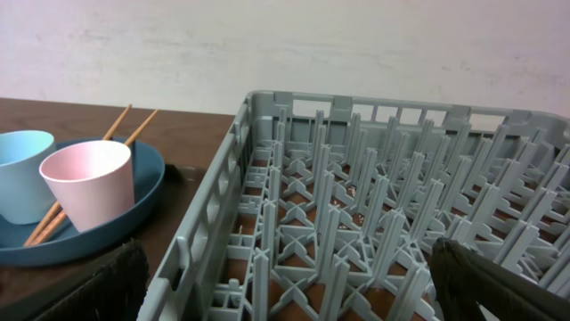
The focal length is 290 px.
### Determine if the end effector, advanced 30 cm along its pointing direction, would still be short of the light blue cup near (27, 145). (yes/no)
no

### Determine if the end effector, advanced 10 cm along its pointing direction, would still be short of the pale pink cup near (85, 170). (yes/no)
yes

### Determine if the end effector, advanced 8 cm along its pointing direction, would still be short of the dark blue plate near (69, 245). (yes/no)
yes

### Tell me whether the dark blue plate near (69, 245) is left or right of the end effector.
left

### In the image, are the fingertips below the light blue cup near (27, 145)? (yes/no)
yes

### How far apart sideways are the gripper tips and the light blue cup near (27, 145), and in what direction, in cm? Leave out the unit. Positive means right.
-28.2

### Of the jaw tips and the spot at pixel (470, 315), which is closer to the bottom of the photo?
the spot at pixel (470, 315)

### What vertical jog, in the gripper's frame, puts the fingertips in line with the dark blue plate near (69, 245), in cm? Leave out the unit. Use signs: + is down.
10.1

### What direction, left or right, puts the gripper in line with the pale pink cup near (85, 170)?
left

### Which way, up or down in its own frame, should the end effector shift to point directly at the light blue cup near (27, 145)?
down

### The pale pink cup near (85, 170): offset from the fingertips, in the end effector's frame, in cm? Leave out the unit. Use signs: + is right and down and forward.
[-20.9, 6.6, 19.8]

